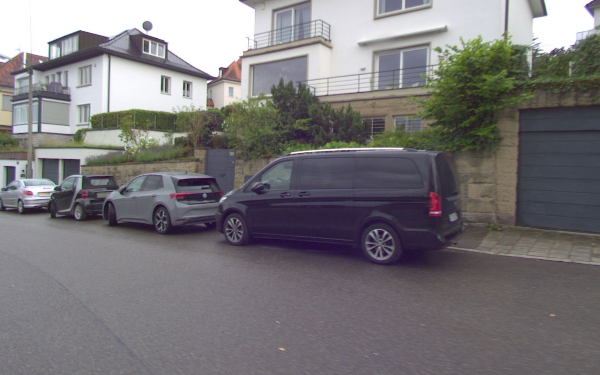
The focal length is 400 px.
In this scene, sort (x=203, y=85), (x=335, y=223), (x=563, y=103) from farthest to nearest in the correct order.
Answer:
(x=203, y=85) > (x=563, y=103) > (x=335, y=223)

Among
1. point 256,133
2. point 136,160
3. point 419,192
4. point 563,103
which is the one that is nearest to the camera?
point 419,192

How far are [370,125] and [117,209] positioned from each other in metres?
8.97

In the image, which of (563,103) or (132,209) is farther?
(132,209)

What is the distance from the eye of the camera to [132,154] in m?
20.0

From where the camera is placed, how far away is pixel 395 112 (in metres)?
14.5

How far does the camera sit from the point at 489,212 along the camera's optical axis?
31.6 feet

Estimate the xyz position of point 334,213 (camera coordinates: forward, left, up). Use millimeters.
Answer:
(6803, -576, -423)

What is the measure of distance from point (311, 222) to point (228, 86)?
5920 cm

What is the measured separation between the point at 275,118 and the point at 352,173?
8.19 m

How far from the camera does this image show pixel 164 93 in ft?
119

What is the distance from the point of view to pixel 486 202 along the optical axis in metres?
9.65

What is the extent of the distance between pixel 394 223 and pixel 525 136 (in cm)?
509

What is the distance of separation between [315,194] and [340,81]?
500 inches

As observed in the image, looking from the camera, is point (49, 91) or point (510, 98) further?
point (49, 91)

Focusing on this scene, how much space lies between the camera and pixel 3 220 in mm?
13617

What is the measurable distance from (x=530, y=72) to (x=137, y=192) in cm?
1042

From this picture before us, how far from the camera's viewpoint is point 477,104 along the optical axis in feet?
32.7

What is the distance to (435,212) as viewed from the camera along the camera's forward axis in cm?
612

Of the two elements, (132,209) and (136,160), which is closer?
(132,209)

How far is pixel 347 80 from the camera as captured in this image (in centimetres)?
1849

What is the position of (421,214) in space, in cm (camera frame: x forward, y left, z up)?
(620, -187, -39)

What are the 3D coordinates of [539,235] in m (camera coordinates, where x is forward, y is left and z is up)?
(8.33, -4.89, -0.95)
